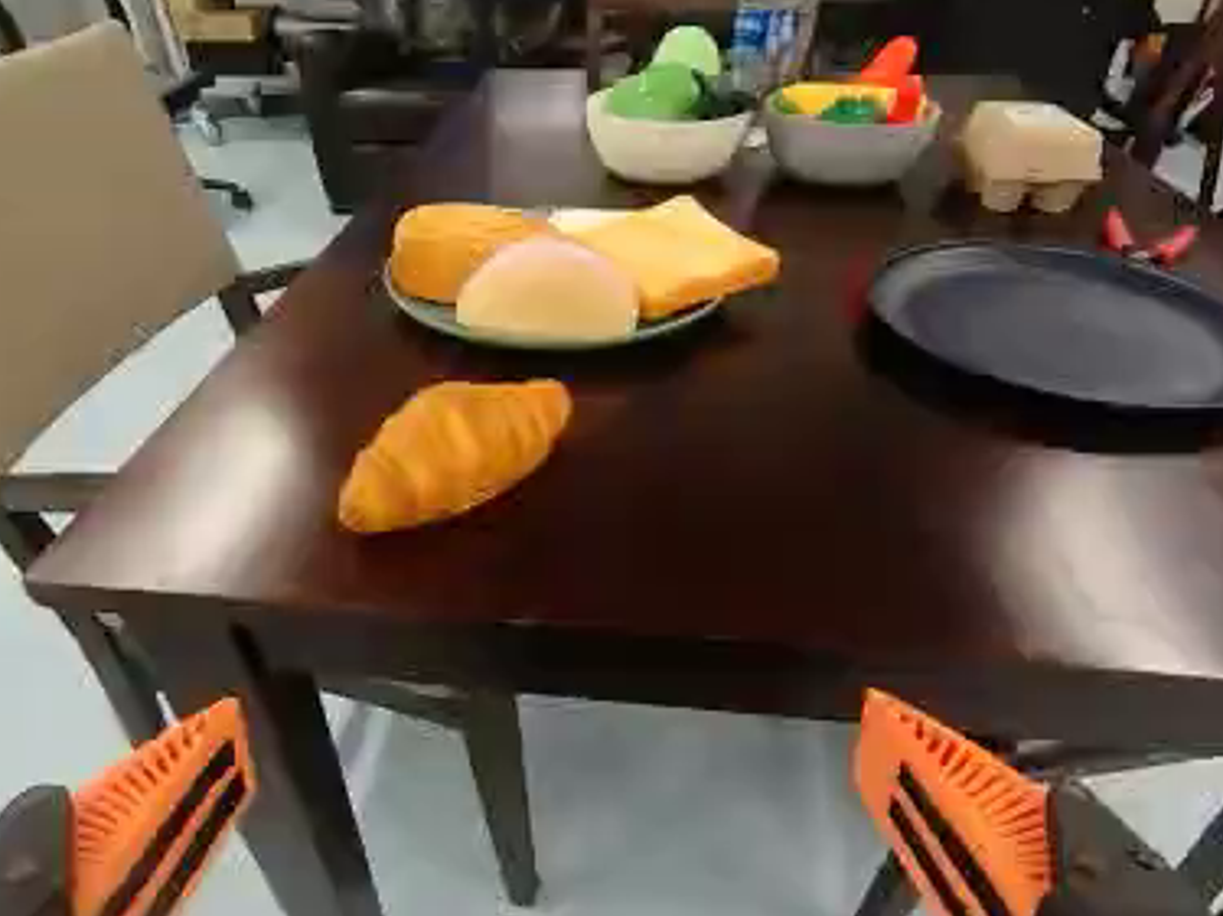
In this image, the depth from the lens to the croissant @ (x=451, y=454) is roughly 362 millimeters.
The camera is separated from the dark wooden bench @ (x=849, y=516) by 378 millimeters.
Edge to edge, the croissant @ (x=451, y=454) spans 65 millimeters.
